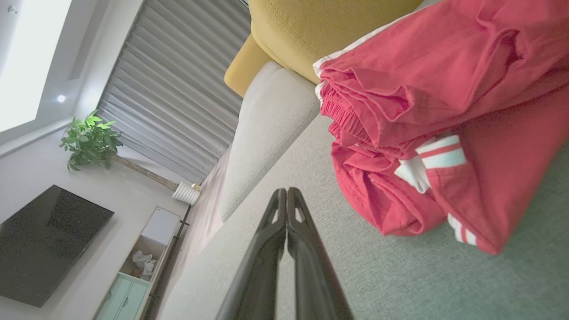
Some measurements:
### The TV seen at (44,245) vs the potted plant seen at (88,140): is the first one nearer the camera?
yes

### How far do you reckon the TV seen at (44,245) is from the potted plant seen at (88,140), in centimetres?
152.3 centimetres

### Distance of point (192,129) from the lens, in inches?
151.3 inches

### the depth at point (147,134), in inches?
149.6 inches

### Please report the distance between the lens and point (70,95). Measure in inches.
125.3 inches

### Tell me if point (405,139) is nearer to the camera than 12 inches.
yes

